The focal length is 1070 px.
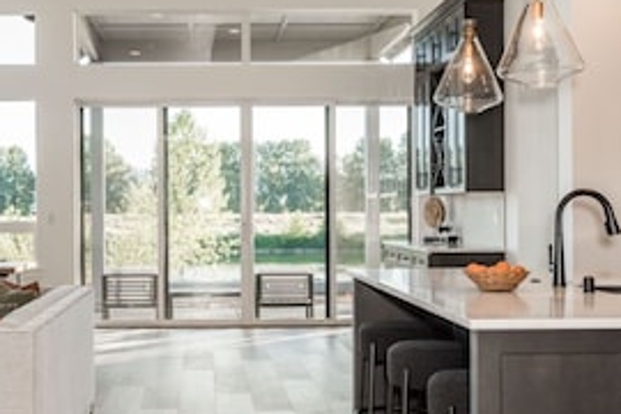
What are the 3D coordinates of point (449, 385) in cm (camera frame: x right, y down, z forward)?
(45, 59, 357)

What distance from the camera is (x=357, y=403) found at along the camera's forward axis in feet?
18.1

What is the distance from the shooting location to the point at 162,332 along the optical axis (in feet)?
33.4

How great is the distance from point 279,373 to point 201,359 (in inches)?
36.5

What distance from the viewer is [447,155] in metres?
8.85

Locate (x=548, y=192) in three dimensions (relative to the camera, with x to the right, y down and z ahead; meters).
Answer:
(1.61, -0.09, 7.66)

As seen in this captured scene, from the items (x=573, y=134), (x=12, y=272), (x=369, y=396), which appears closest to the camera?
(x=369, y=396)

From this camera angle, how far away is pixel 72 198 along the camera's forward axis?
1025 centimetres

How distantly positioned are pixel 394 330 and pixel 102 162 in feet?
19.9

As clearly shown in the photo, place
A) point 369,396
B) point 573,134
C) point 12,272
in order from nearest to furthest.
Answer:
point 369,396, point 573,134, point 12,272

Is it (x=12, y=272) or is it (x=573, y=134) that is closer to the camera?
(x=573, y=134)

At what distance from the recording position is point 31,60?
10.3 m

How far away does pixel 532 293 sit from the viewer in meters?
4.14

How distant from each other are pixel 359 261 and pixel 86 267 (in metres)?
2.73

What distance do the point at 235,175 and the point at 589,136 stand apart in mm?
4579

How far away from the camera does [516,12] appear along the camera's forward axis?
27.2ft

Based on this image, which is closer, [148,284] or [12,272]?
[12,272]

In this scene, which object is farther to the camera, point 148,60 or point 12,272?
point 148,60

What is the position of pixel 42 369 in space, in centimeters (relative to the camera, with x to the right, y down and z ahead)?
(-90, 55, 354)

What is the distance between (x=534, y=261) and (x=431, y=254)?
80cm

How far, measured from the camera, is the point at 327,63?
425 inches

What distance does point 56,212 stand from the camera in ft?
33.5

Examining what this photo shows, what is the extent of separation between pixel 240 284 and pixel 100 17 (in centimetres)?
296
